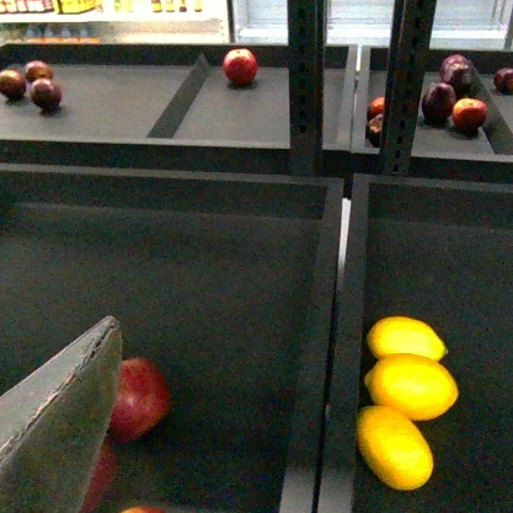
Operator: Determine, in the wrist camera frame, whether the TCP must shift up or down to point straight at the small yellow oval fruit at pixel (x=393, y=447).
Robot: Down
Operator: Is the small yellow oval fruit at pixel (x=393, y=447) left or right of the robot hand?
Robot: Right
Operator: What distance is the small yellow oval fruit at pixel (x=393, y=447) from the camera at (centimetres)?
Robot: ~44.6 cm
